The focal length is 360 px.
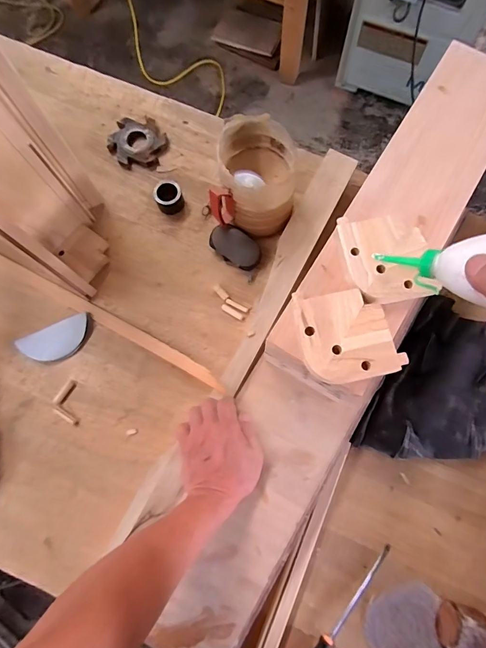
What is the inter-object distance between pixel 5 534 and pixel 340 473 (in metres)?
0.497

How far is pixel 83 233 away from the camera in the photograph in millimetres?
632

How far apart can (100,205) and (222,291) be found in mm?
266

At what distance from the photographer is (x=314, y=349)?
0.378m

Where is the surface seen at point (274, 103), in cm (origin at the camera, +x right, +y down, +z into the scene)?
(13.9, -94.1, 162.2)

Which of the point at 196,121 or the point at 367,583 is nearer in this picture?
the point at 367,583

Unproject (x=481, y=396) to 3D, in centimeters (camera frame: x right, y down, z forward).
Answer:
(35.9, 11.0, 52.2)

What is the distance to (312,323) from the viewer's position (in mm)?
386

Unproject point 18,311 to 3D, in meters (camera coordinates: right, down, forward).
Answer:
(-0.365, -0.019, 0.616)

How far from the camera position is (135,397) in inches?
22.78

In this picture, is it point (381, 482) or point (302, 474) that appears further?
point (381, 482)

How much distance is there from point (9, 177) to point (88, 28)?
1809 millimetres

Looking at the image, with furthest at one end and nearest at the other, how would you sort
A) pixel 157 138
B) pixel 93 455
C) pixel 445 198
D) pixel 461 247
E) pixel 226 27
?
pixel 226 27 > pixel 157 138 > pixel 93 455 > pixel 445 198 > pixel 461 247

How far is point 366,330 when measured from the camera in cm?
38.1

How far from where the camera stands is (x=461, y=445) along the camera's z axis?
501mm

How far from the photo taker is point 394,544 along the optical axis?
0.508 meters

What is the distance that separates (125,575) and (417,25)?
1600mm

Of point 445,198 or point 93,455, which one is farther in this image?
point 93,455

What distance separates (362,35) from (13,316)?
4.839 feet

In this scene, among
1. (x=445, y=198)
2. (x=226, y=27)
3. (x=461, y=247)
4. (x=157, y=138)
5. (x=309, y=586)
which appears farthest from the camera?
(x=226, y=27)

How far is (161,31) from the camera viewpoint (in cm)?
179.8

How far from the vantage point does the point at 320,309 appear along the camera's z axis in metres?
0.389

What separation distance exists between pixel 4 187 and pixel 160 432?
39.1cm
